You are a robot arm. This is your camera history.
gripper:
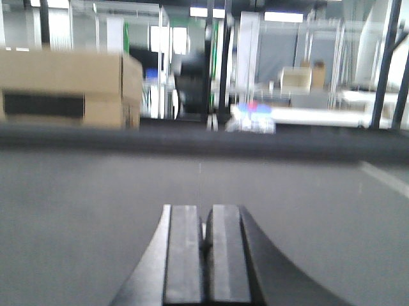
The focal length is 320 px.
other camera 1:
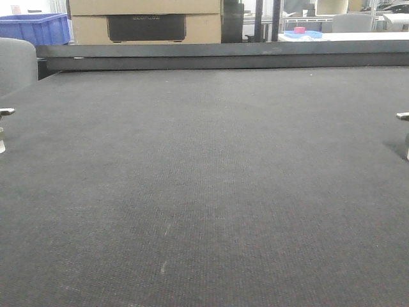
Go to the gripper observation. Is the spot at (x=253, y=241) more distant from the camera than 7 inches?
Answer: no
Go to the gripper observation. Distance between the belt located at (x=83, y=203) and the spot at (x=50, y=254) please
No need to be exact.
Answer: approx. 6 inches
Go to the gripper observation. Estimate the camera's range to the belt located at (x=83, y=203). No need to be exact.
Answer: approx. 23 inches
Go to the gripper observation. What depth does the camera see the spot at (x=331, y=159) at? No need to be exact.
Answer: approx. 38 inches
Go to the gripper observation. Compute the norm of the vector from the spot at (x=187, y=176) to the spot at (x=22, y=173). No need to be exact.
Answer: approx. 15 inches
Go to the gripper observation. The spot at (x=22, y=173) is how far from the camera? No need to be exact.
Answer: approx. 29 inches
